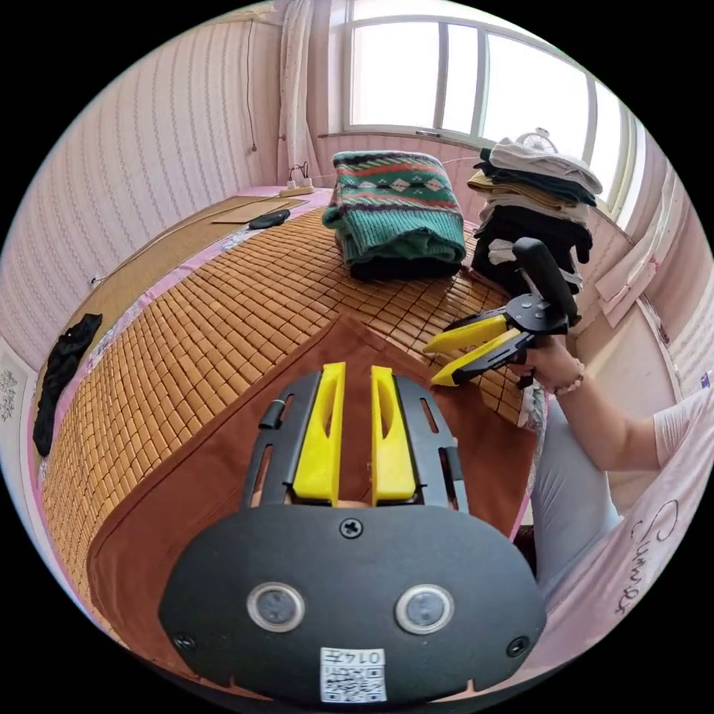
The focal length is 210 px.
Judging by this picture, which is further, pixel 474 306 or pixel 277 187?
pixel 277 187

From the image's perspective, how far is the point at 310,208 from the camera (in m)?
0.748

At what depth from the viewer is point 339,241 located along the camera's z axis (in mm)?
519

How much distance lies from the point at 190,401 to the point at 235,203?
1.374m

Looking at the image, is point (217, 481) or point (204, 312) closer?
point (217, 481)

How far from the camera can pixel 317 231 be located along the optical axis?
579mm

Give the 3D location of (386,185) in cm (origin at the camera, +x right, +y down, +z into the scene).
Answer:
(5.3, -38.9, 36.0)

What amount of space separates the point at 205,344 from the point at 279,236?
1.465ft

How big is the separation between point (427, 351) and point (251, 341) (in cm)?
28.8

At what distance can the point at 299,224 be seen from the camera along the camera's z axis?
62.7 centimetres

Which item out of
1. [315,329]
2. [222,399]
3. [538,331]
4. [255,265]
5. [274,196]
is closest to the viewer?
[538,331]

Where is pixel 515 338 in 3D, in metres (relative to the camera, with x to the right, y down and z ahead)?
(0.170, -0.028, 0.196)

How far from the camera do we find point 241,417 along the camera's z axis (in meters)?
0.251

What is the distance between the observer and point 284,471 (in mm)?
64

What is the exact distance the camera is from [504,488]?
200mm

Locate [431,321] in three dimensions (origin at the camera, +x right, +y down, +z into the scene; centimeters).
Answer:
(12.4, -7.4, 35.7)

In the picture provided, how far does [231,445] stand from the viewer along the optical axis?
229 millimetres

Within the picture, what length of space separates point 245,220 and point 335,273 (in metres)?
0.660

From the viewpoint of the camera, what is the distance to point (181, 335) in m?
0.334

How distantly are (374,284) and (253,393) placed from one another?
1.014ft

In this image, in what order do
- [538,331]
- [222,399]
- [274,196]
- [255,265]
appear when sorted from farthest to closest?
[274,196] → [255,265] → [222,399] → [538,331]

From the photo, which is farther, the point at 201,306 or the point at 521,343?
the point at 201,306

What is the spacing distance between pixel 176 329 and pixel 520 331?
1.974 feet
